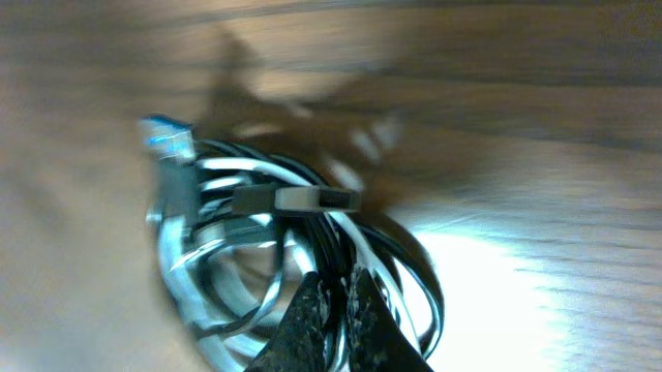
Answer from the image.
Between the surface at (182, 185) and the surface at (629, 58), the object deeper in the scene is the surface at (182, 185).
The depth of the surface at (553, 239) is 3.7 inches.
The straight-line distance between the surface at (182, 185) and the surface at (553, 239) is 4.8 inches.
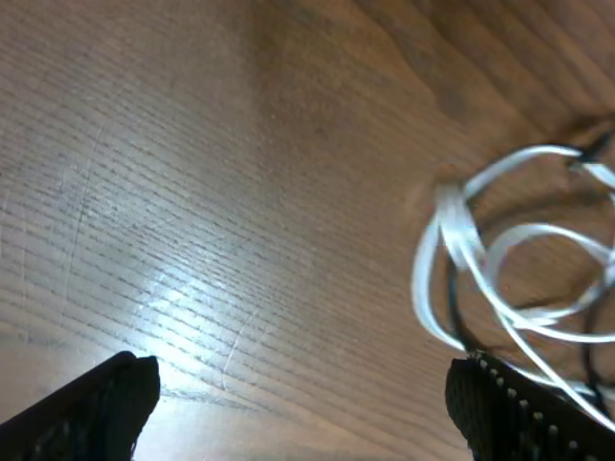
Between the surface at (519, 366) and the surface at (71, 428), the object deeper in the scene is the surface at (519, 366).
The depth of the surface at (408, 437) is 9.9 inches.
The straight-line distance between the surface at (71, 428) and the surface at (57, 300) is 5.7 inches.
